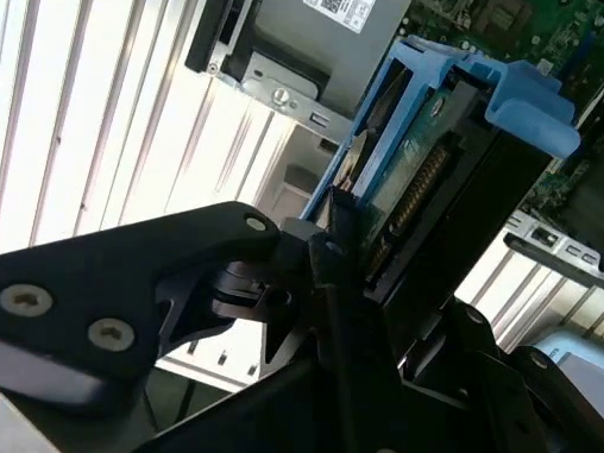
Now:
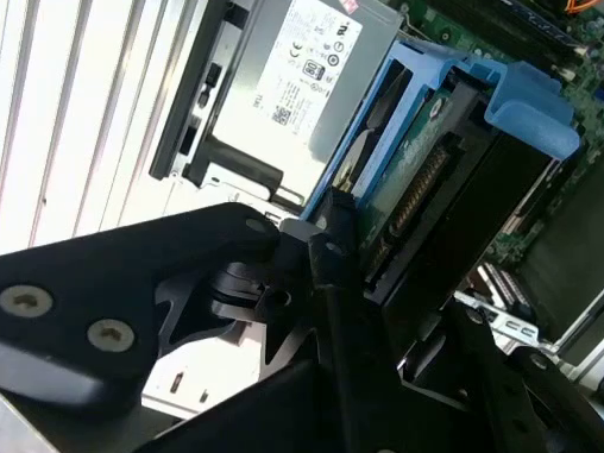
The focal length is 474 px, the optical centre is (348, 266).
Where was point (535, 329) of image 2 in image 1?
[597, 256]
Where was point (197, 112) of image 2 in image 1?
out of view
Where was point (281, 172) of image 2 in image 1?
[329, 70]
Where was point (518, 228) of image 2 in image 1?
[561, 170]
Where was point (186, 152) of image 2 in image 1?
[226, 41]
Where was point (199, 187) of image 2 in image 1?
[240, 82]
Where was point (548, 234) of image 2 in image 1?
[595, 175]
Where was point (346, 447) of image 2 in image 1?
on the gripper
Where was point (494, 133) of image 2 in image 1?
on the gripper
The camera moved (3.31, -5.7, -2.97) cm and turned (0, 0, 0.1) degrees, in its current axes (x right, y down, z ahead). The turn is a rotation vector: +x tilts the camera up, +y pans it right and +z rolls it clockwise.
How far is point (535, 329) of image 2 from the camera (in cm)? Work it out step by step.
In image 1: (597, 256)
Lens distortion: small
Corrected for the turn = (597, 256) rotated by (0, 0, -0.1) degrees = (597, 256)
Disparity in y = 256 − 329 = -73 px
Pixels from centre = 256 − 266 = -10 px
Depth = (focal length × move down − pixels from centre × move ahead) / disparity = (474 × (-5.7) − (-10) × (-2.97)) / (-73) = (-2701.8 − 29.7) / (-73) = -2731.5 / (-73) = 37.4 cm
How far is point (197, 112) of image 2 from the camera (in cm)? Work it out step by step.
In image 1: out of view, so can't triangulate
Depth by eye ≈ 28.8 cm
